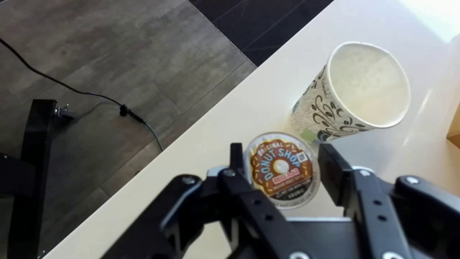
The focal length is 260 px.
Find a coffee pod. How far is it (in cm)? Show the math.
Location: (281, 167)
Edge pixels: (253, 140), (313, 196)
Apparent size = √((313 − 253)² + (196 − 140)²) = 82 px
Actual size ≈ 5.0 cm
Distance from the camera = focal length × actual size / apparent size = 260 × 5.0 / 82 = 15.9 cm
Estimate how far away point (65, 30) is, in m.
1.195
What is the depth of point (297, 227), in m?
0.092
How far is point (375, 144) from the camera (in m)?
0.350
